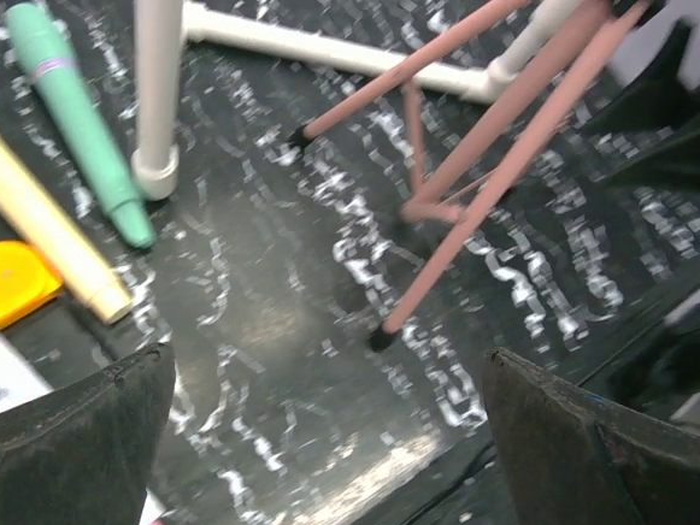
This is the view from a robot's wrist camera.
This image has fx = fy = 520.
Input: Which is safer from a crop that removes the bottom part of the photo, the orange-yellow disc or the mint-green microphone?
Output: the mint-green microphone
Input: Which is nearer to bumping into the bottom border of the picture: the mint-green microphone or the orange-yellow disc?
Output: the orange-yellow disc
Input: To remove the mint-green microphone from the shot by discarding one half, right or left, which half goes?
Output: left
